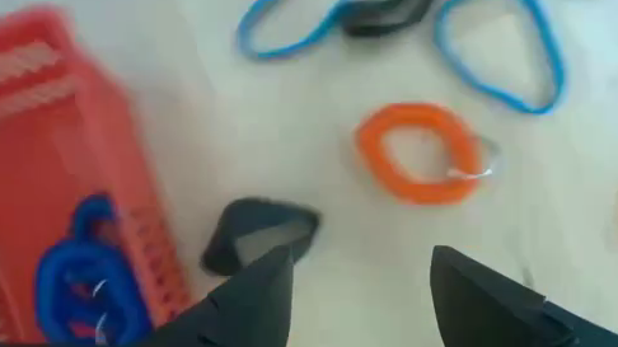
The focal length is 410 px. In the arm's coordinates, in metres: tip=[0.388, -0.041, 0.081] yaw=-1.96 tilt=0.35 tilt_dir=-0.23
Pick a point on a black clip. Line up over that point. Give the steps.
Black clip: at (256, 235)
Going straight down, the gripper lands at: (356, 234)
Error right in the picture ~ -0.043 m
Error up in the picture ~ 0.001 m
Picture right, in the arm's axes = (cos(yaw), sin(yaw)) = (cos(-1.96), sin(-1.96)) = (-0.379, -0.925)
Picture up, in the arm's axes = (-sin(yaw), cos(yaw)) = (0.925, -0.379)
Move = error right * picture right + error up * picture up = -0.043 * (-0.379, -0.925) + 0.001 * (0.925, -0.379) = (0.017, 0.039) m
New position = tip + move = (0.388, -0.041) + (0.017, 0.039) = (0.405, -0.002) m
Distance to move = sqrt(0.017**2 + 0.039**2) = 0.043 m
Lined up before moving (within 0.02 m)? 0.043 >= 0.02, so no
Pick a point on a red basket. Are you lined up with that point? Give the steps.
Red basket: at (15, 126)
Going straight down, the gripper lands at: (356, 234)
Error right in the picture ~ -0.165 m
Error up in the picture ~ 0.052 m
Picture right, in the arm's axes = (cos(yaw), sin(yaw)) = (cos(-1.96), sin(-1.96)) = (-0.379, -0.925)
Picture up, in the arm's axes = (-sin(yaw), cos(yaw)) = (0.925, -0.379)
Move = error right * picture right + error up * picture up = -0.165 * (-0.379, -0.925) + 0.052 * (0.925, -0.379) = (0.111, 0.133) m
New position = tip + move = (0.388, -0.041) + (0.111, 0.133) = (0.499, 0.092) m
Distance to move = sqrt(0.111**2 + 0.133**2) = 0.173 m
Lined up (within 0.02 m)? 0.173 >= 0.02, so no
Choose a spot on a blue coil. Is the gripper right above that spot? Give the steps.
Blue coil: at (84, 284)
Going straight down, the gripper lands at: (356, 234)
Error right in the picture ~ -0.123 m
Error up in the picture ~ -0.022 m
Picture right, in the arm's axes = (cos(yaw), sin(yaw)) = (cos(-1.96), sin(-1.96)) = (-0.379, -0.925)
Picture up, in the arm's axes = (-sin(yaw), cos(yaw)) = (0.925, -0.379)
Move = error right * picture right + error up * picture up = -0.123 * (-0.379, -0.925) + (-0.022) * (0.925, -0.379) = (0.026, 0.122) m
New position = tip + move = (0.388, -0.041) + (0.026, 0.122) = (0.414, 0.081) m
Distance to move = sqrt(0.026**2 + 0.122**2) = 0.125 m
Lined up (within 0.02 m)? 0.125 >= 0.02, so no
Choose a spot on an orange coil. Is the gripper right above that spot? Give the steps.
Orange coil: at (422, 151)
Going straight down, the gripper lands at: (356, 234)
Error right in the picture ~ 0.031 m
Error up in the picture ~ 0.039 m
Picture right, in the arm's axes = (cos(yaw), sin(yaw)) = (cos(-1.96), sin(-1.96)) = (-0.379, -0.925)
Picture up, in the arm's axes = (-sin(yaw), cos(yaw)) = (0.925, -0.379)
Move = error right * picture right + error up * picture up = 0.031 * (-0.379, -0.925) + 0.039 * (0.925, -0.379) = (0.024, -0.043) m
New position = tip + move = (0.388, -0.041) + (0.024, -0.043) = (0.412, -0.084) m
Distance to move = sqrt(0.024**2 + (-0.043)**2) = 0.049 m
Lined up (within 0.02 m)? 0.049 >= 0.02, so no
